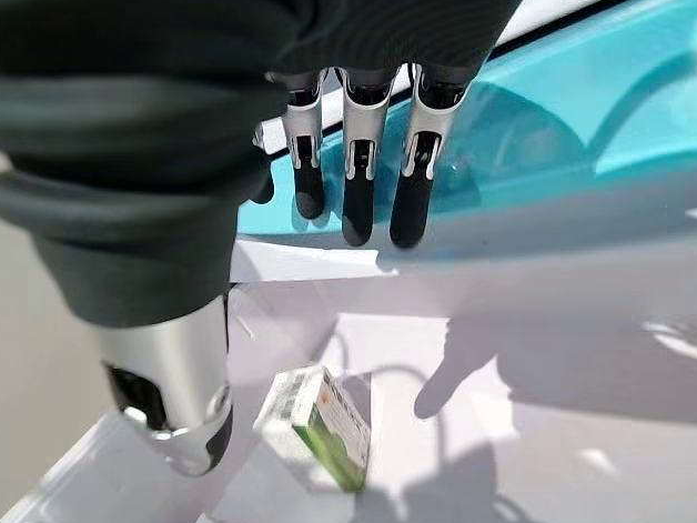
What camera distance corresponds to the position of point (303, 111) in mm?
119

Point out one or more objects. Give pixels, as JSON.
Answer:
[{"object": "white-and-green box", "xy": [319, 424]}]

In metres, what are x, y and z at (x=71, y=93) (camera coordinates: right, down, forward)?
(-0.032, -0.020, 0.039)

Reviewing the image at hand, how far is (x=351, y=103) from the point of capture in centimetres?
11.3

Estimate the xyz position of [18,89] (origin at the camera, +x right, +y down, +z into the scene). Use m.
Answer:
(-0.038, -0.020, 0.038)

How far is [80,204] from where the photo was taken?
0.045 meters

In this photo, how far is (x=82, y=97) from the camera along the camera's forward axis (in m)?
0.040

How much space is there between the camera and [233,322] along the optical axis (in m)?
0.268

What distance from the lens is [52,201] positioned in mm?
44

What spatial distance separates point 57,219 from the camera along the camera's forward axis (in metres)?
0.045

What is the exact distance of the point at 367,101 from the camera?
111mm
